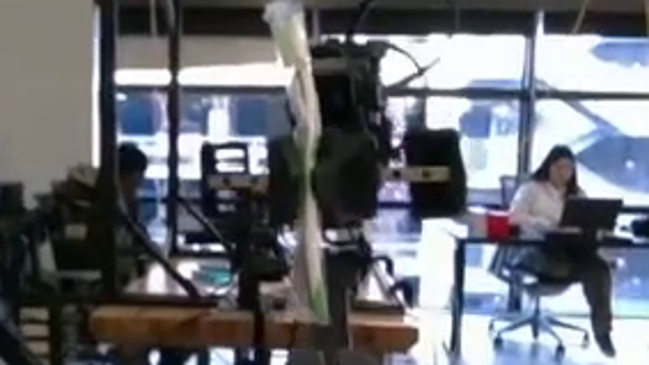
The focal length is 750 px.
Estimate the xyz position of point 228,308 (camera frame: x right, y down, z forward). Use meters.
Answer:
(-0.226, 0.293, 1.706)

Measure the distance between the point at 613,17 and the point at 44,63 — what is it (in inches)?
122.01

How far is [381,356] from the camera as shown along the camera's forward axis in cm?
160.8

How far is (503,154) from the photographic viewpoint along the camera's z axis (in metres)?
4.506

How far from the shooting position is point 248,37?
14.728 feet

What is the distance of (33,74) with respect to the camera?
3.624m

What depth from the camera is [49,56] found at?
3.619m

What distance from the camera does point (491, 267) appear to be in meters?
3.947

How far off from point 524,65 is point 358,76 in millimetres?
4157

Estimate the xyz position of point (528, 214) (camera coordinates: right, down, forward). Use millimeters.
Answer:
(1003, 166, 3784)

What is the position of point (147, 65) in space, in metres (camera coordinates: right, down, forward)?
(-0.885, -0.578, 3.743)

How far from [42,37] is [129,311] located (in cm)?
234.0

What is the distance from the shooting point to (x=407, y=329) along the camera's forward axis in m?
1.610

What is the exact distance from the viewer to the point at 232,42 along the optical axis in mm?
4492

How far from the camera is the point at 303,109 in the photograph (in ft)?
1.559
